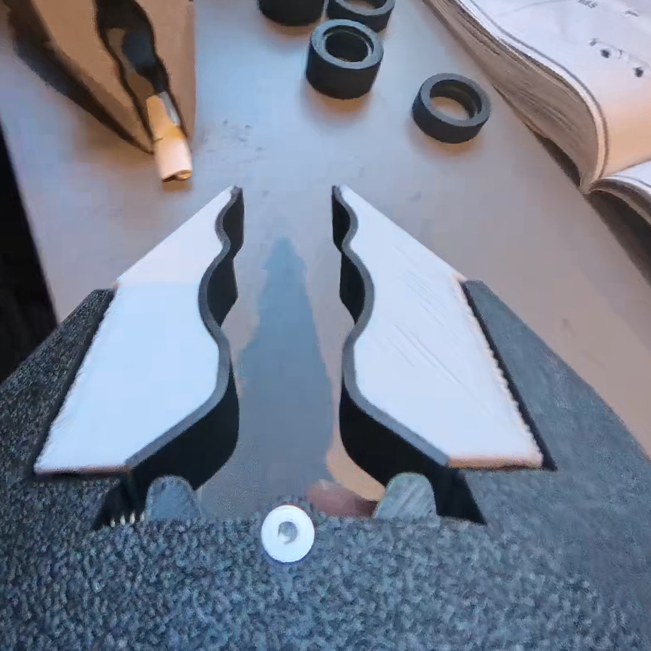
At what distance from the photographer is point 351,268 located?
4.10 inches

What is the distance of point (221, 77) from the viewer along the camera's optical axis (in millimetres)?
242

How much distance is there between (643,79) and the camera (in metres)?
0.246

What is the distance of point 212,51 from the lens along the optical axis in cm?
24.7

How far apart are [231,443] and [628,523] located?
0.178ft

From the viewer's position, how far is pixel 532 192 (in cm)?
25.5

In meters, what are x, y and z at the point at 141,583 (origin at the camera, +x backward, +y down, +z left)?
(-0.052, 0.026, 0.019)

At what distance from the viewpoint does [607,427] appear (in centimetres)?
7.6

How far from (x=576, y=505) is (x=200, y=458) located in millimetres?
51

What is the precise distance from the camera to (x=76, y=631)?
0.160 ft

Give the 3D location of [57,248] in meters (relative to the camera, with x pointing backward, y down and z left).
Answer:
(-0.196, -0.036, 0.122)

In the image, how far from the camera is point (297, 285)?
8.41 inches

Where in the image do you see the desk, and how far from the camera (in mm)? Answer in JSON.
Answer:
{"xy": [485, 255], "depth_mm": 237}
